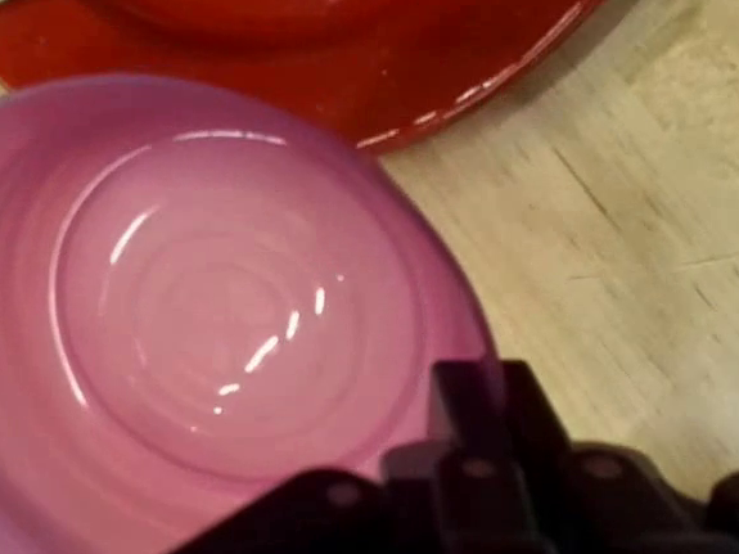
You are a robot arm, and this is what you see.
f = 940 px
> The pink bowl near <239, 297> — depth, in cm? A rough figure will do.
About 20 centimeters.
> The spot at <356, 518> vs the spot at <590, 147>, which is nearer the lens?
It looks like the spot at <356, 518> is nearer.
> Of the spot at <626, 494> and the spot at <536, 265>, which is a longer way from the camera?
The spot at <536, 265>, I'd say.
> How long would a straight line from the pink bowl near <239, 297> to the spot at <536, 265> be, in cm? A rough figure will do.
The distance is about 12 centimeters.
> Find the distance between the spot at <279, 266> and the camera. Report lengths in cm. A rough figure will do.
Roughly 20 centimeters.
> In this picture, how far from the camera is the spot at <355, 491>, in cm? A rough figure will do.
Maybe 12 centimeters.
